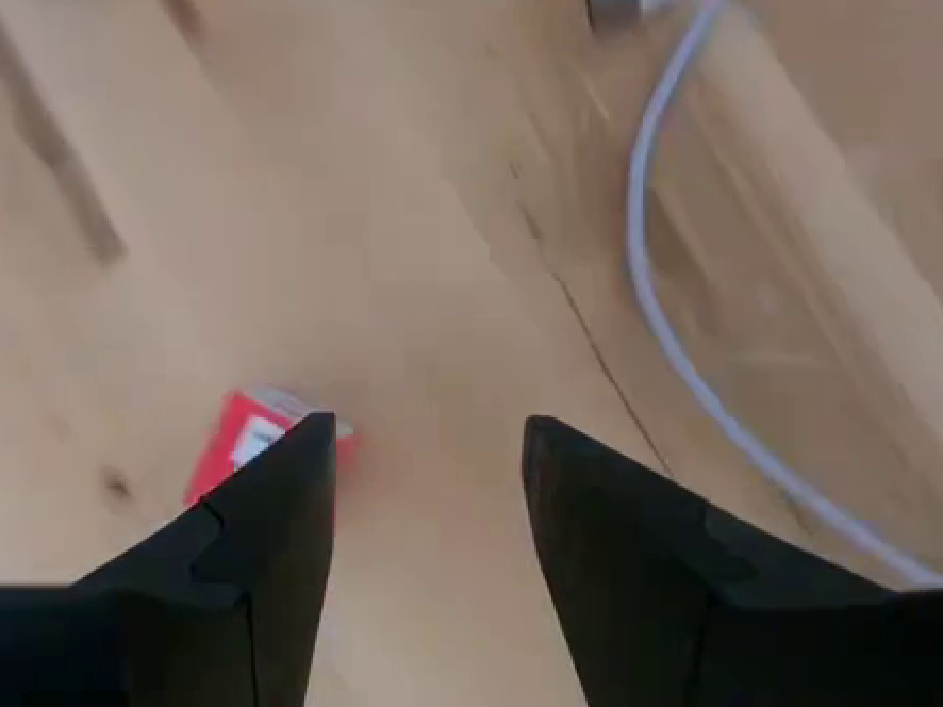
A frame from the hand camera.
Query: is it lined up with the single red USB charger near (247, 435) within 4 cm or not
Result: no
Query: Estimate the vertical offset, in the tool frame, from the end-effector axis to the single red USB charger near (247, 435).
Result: down by 3.0 cm
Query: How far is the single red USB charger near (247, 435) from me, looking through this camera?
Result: 17.8 cm
